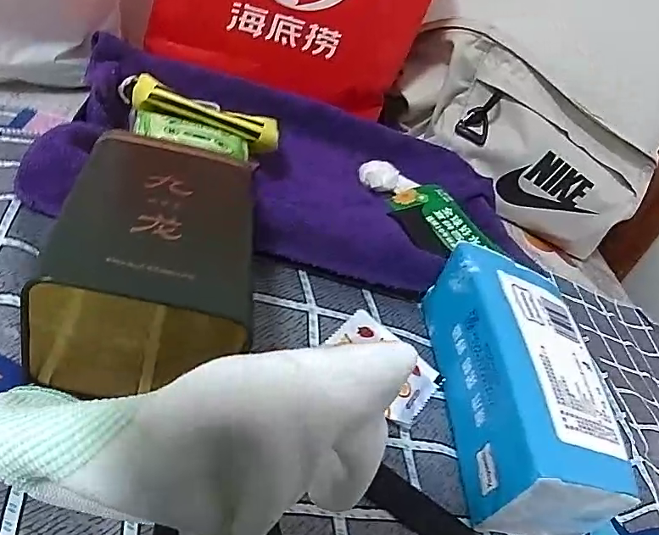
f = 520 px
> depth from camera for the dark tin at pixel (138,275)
6.4 in
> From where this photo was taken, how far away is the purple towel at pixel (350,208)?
15.6 in
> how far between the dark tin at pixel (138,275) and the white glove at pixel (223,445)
3.8 in
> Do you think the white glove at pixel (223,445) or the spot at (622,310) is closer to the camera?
the white glove at pixel (223,445)
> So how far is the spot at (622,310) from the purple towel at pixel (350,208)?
14.9 in
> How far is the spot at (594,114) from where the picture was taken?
20.8 in
